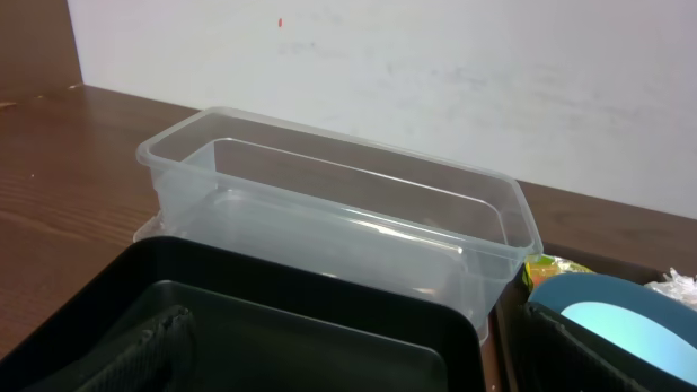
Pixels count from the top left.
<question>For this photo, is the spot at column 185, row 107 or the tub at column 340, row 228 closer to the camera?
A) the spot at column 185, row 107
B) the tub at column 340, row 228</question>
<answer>B)</answer>
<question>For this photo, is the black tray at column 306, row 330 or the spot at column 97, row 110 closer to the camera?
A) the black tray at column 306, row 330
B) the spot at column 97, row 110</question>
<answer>A)</answer>
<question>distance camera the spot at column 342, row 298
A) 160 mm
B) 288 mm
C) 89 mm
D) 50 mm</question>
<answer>B)</answer>
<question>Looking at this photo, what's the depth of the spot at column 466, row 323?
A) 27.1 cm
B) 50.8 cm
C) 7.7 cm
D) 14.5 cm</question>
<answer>A)</answer>
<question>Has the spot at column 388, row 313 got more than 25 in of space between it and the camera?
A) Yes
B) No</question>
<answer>B)</answer>
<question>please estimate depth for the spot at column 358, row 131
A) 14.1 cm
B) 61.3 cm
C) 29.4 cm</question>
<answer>B)</answer>
